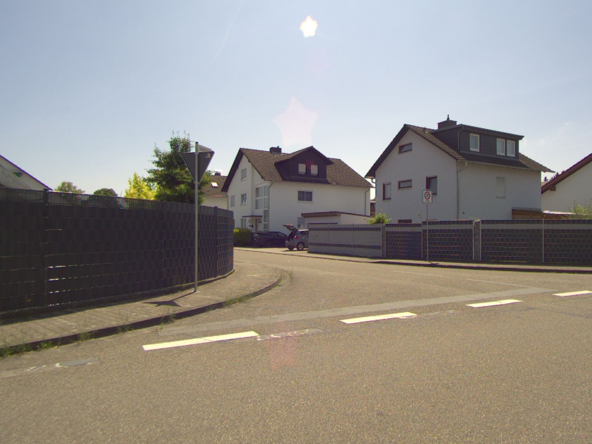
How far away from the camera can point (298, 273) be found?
11607mm

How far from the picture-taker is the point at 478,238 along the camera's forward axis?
18351 millimetres

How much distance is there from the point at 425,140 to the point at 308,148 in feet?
59.3

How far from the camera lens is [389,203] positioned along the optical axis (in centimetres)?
3001

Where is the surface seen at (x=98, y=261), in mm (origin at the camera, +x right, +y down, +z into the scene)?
(-3589, 702, 7351)

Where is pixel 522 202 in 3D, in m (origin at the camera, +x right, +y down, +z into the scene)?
(16.23, -1.35, 28.18)

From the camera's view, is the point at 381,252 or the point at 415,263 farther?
the point at 381,252

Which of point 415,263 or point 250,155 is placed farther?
point 250,155

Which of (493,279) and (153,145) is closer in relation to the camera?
(493,279)

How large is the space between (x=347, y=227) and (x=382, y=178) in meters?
7.81

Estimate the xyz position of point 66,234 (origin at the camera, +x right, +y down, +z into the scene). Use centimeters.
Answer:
(-391, 21, 689)

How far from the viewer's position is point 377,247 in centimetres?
2261

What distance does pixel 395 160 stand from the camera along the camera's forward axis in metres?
29.4

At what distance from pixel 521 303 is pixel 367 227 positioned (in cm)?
1591

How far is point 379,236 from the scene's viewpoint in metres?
22.4

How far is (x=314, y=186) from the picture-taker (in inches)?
1701

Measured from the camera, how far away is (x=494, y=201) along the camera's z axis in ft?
87.4

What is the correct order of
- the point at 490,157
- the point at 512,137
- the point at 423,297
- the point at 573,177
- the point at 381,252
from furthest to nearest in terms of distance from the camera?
1. the point at 573,177
2. the point at 512,137
3. the point at 490,157
4. the point at 381,252
5. the point at 423,297

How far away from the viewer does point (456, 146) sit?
83.7ft

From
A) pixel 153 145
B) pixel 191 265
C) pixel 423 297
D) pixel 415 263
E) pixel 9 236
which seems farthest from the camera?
pixel 153 145

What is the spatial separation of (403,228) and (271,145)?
29572mm

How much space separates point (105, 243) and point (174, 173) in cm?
1190

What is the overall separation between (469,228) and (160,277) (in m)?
14.9
